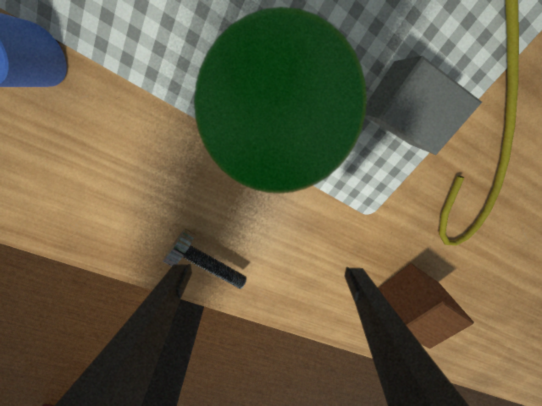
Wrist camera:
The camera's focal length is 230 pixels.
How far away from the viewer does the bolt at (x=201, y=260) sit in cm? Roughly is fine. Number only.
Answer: 18
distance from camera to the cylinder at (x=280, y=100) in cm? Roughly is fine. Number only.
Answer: 6
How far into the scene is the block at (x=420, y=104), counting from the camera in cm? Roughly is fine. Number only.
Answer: 12
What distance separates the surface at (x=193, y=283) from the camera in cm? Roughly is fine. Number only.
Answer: 21
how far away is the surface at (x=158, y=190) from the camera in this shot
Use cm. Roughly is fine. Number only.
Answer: 17
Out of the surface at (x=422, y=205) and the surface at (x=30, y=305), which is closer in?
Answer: surface at (x=422, y=205)
